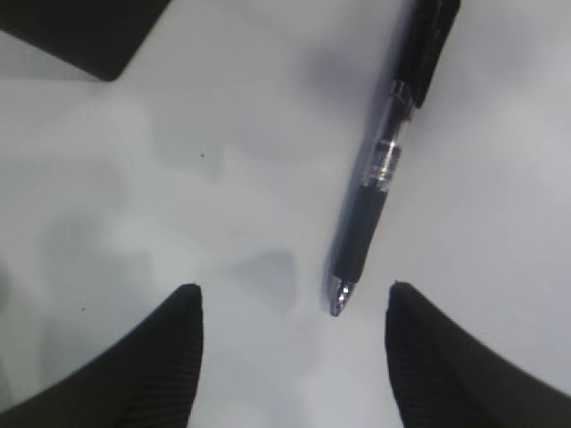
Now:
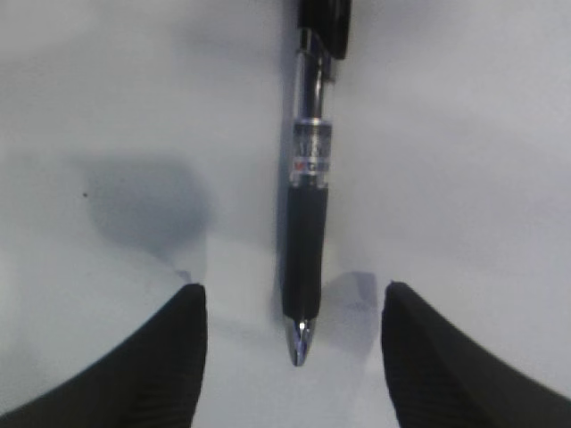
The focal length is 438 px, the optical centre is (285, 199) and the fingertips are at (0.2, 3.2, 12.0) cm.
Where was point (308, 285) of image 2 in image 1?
[358, 256]
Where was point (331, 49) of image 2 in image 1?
[414, 98]
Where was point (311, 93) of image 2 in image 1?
[394, 124]
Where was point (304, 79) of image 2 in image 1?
[391, 113]
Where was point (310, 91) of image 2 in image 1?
[393, 122]
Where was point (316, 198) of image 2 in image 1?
[378, 197]
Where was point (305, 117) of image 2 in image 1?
[385, 139]
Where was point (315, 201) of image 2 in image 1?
[377, 198]
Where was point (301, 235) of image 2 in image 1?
[361, 220]
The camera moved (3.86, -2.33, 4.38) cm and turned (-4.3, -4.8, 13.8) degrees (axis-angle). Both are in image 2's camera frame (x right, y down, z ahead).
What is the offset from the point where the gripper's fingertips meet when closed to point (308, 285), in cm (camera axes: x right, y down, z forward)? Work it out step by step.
Same point in image 1: (358, 256)
Lens distortion: small
Without the rotation = (358, 256) rotated by (4.3, 4.8, -13.8) degrees = (403, 200)
Shift in x = 403 - 308 = 95 px
Pixels from centre = 403 - 285 = 118 px
Depth = (focal length * move right - pixels from centre * move ahead) / shift = (438 * 3.86 - 118 * 4.38) / 95 = (1690.68 - 516.84) / 95 = 1173.84 / 95 = 12.4 cm
Right of the camera = (x - centre x) * depth / focal length = (308 - 285) * 12.4 / 438 = 0.7 cm
Down from the camera = (y - centre y) * depth / focal length = (285 - 199) * 12.4 / 438 = 2.4 cm
From the fingertips = (right, down, depth) - fingertips = (0.7, 2.4, 12.4) - (0.2, 3.2, 12.0) = (0.5, -0.8, 0.4) cm
Between the fingers? maybe
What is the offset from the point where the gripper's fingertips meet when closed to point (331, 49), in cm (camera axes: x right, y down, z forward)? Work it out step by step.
Same point in image 1: (414, 98)
Lens distortion: small
Without the rotation = (414, 98) rotated by (4.3, 4.8, -13.8) degrees = (425, 26)
Shift in x = 425 - 331 = 94 px
Pixels from centre = 425 - 285 = 140 px
Depth = (focal length * move right - pixels from centre * move ahead) / shift = (438 * 3.86 - 140 * 4.38) / 94 = (1690.68 - 613.2) / 94 = 1077.48 / 94 = 11.5 cm
Right of the camera = (x - centre x) * depth / focal length = (331 - 285) * 11.5 / 438 = 1.2 cm
Down from the camera = (y - centre y) * depth / focal length = (49 - 199) * 11.5 / 438 = -3.9 cm
From the fingertips = (right, down, depth) - fingertips = (1.2, -3.9, 11.5) - (0.2, 3.2, 12.0) = (1.0, -7.1, -0.5) cm
Between the fingers? no
